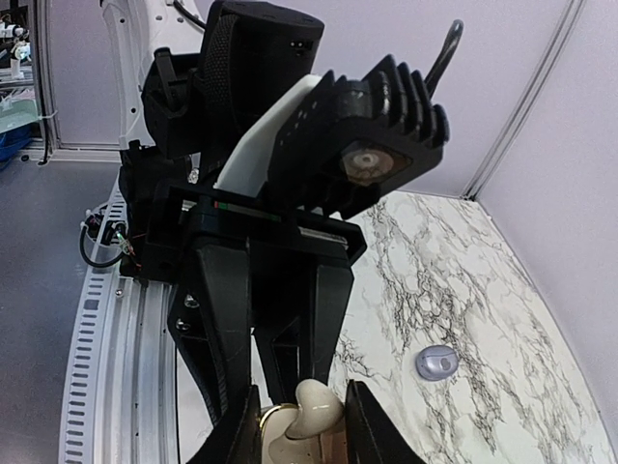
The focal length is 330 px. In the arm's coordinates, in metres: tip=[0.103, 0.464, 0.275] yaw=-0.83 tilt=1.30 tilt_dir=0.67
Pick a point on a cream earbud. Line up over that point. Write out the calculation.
Cream earbud: at (316, 406)
Spot straight below the gripper: (297, 407)
Offset right in the image ≈ 0.004 m
Offset up in the image ≈ -0.003 m
Image right, in the arm's axes = (cos(yaw), sin(yaw)) = (cos(-0.83), sin(-0.83)) = (0.675, -0.738)
Image up, in the arm's axes = (-sin(yaw), cos(yaw)) = (0.738, 0.675)
Move = offset right × image right + offset up × image up = 0.004 × (0.675, -0.738) + (-0.003) × (0.738, 0.675) = (0.000, -0.005) m
New position = tip + move = (0.103, 0.464) + (0.000, -0.005) = (0.103, 0.459) m
Distance to move = √(0.000² + (-0.005)²) = 0.005 m
Lined up to begin with (within 0.02 m)? 0.005 < 0.02, so yes
